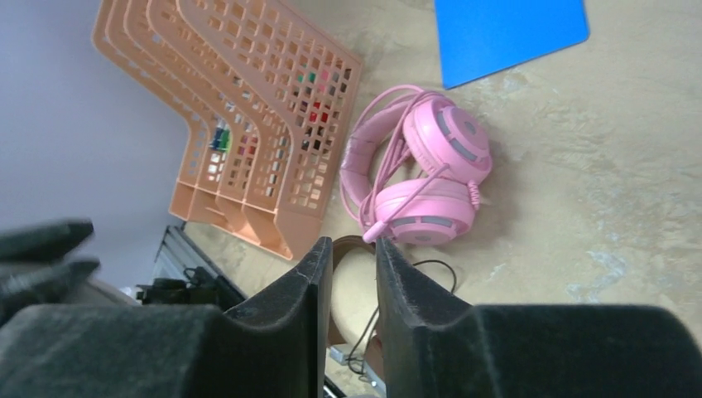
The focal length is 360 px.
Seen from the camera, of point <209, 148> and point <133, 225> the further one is point <133, 225>.
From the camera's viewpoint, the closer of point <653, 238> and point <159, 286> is point <653, 238>.
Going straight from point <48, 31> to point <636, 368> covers 85.9 cm.
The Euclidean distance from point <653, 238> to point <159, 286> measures 64.2 cm.
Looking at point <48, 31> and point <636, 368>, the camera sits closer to point <636, 368>.
